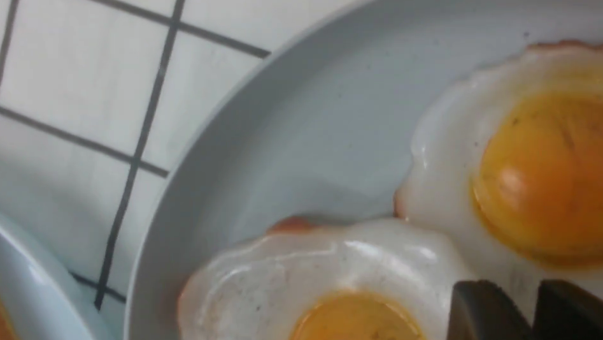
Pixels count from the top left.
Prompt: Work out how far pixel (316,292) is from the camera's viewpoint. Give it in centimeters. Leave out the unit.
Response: 14.6

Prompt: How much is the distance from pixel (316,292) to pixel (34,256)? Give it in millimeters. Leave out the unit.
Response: 77

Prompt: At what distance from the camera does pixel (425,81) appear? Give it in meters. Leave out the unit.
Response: 0.143

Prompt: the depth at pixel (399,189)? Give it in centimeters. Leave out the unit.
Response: 14.6

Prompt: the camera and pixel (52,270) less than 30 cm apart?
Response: Yes

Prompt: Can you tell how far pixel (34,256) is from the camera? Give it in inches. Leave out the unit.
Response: 6.0

